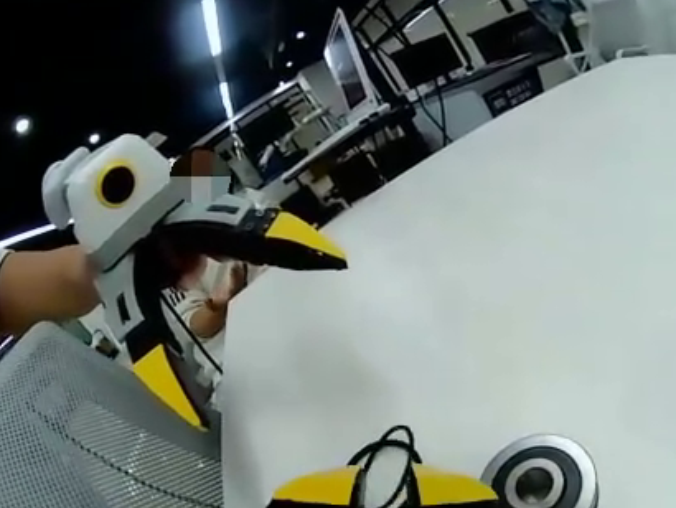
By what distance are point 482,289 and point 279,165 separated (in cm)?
367.1

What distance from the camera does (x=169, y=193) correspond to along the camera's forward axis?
0.687 ft

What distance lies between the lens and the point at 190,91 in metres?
3.881

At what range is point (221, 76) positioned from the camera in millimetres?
3911

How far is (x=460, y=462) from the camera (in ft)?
0.393

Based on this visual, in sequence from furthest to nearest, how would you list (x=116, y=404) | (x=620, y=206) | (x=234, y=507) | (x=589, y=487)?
(x=116, y=404) > (x=620, y=206) > (x=234, y=507) > (x=589, y=487)

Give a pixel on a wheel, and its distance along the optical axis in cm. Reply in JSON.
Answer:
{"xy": [543, 485], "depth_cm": 7.6}

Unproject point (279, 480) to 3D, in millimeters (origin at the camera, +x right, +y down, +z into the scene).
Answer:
(-37, 128, 168)

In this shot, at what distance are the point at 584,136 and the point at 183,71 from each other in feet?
13.907

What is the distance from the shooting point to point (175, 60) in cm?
308.9

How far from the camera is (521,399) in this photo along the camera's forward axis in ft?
0.418

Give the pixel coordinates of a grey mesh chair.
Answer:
[30,493]

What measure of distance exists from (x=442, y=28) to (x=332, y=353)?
14.075 feet

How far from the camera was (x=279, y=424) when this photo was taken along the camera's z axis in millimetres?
214

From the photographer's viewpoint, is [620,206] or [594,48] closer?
[620,206]

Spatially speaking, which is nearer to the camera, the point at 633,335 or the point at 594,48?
the point at 633,335

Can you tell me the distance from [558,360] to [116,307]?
239mm

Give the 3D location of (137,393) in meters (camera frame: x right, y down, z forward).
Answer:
(-0.173, 0.110, 0.243)

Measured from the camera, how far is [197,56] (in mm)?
3287
